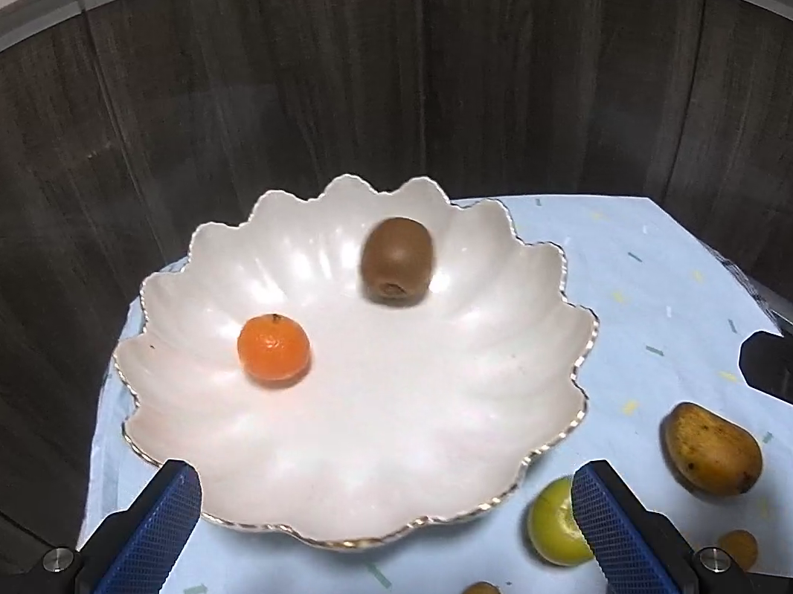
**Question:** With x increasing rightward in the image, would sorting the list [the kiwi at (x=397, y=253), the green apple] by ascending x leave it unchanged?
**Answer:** yes

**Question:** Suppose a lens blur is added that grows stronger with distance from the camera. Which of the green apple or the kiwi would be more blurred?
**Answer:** the kiwi

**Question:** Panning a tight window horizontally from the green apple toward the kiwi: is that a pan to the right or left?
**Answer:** left

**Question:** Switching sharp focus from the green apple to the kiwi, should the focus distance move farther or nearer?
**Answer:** farther

